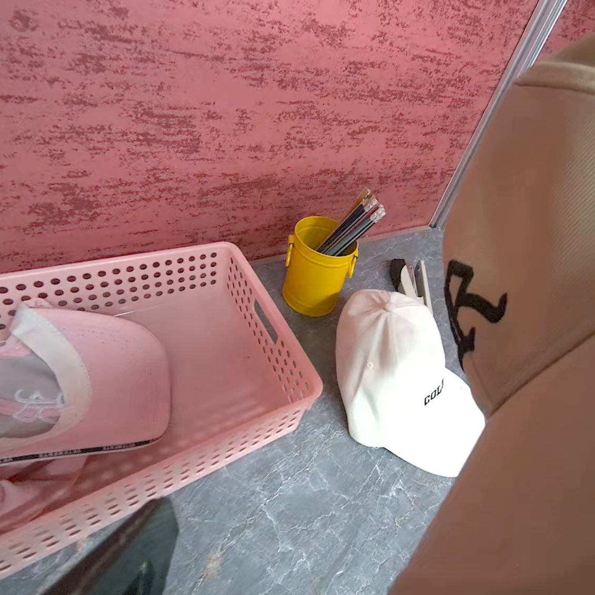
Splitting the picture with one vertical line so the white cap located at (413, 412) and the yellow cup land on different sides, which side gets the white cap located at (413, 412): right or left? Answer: right
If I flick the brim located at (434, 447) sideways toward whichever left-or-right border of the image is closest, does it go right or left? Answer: right
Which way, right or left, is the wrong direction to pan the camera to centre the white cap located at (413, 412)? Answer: left
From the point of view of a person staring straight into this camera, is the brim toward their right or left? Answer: left
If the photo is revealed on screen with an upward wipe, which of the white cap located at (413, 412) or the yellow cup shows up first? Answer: the white cap
